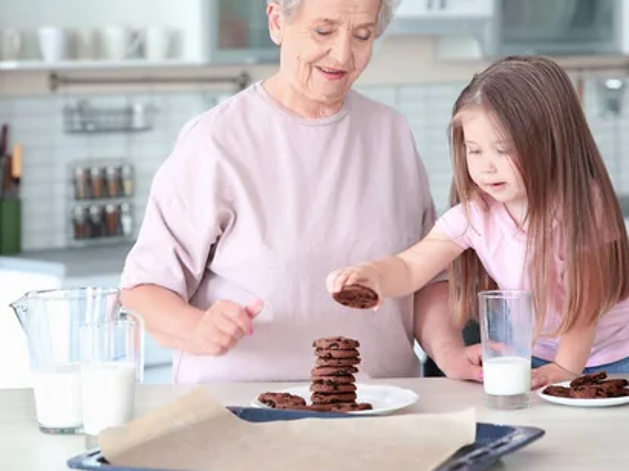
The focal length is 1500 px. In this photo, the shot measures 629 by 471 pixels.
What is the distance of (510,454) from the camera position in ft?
5.84

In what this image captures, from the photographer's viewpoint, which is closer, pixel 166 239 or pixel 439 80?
pixel 166 239

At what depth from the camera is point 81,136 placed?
15.5ft

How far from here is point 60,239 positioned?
4699mm

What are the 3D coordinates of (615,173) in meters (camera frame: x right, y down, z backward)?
(1.21, -0.25, -6.06)

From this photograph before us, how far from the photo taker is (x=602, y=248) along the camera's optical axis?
2.28m

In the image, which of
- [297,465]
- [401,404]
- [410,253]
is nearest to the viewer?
[297,465]

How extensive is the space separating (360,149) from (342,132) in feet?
0.14

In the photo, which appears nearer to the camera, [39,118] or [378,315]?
[378,315]

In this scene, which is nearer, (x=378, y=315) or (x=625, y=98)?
(x=378, y=315)

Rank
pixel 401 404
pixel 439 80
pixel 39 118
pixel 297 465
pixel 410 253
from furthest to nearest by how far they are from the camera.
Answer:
pixel 439 80
pixel 39 118
pixel 410 253
pixel 401 404
pixel 297 465

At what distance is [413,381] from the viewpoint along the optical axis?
2.30m

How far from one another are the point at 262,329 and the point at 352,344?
516mm

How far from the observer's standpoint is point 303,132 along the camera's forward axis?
8.47 feet

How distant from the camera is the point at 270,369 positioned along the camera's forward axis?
2.50 metres

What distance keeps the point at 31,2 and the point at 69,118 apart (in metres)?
0.38

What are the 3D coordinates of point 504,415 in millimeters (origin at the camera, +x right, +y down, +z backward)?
(253, 240, -2019)

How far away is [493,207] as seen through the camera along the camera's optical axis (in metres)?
2.44

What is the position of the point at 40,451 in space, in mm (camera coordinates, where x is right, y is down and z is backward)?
(-336, 265, -1837)

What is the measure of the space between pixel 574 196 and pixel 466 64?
11.1 feet

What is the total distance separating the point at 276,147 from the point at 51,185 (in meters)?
2.25

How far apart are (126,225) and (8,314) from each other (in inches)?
26.2

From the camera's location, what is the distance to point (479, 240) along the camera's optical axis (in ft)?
7.92
